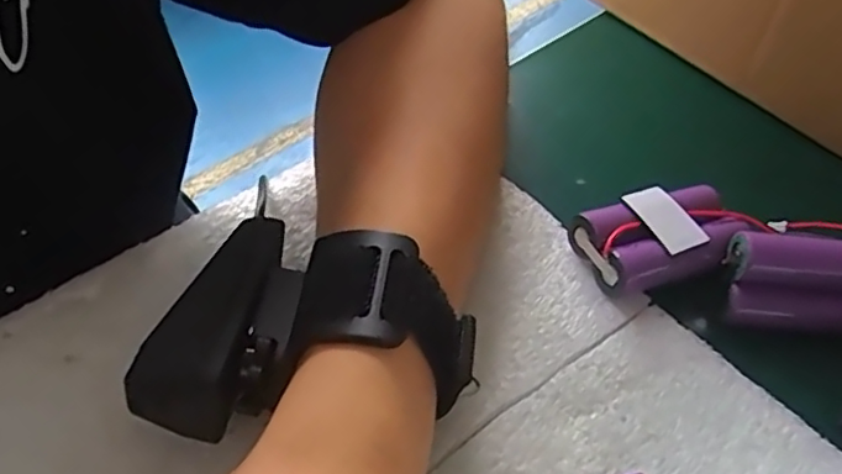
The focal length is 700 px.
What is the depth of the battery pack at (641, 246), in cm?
26.9
